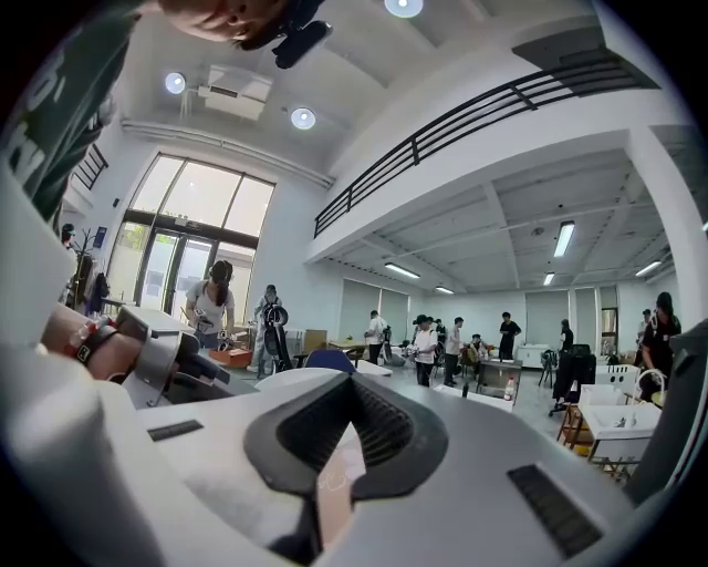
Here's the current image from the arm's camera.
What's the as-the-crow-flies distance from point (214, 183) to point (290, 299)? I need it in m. About 3.41 metres
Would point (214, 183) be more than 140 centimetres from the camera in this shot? Yes
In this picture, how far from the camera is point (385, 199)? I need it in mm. About 1873 millimetres
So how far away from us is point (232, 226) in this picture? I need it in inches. About 124 inches
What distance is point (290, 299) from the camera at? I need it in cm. About 364 centimetres
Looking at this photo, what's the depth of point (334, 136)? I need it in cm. About 323 centimetres
